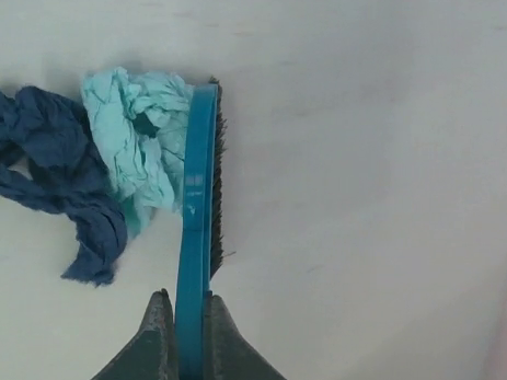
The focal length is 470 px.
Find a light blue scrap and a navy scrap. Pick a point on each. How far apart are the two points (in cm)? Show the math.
Light blue scrap: pixel (139, 138), depth ≈ 19.5 cm
Navy scrap: pixel (23, 160), depth ≈ 19.3 cm
Gap in the image plane ≈ 4.8 cm
Depth gap = 19.5 - 19.3 = 0.2 cm
Straight-line distance = √(gap in the image plane² + depth gap²) = √(4.8² + 0.2²) = 4.8 cm
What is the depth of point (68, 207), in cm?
19.9
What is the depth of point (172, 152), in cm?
20.1
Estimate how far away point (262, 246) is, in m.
0.282
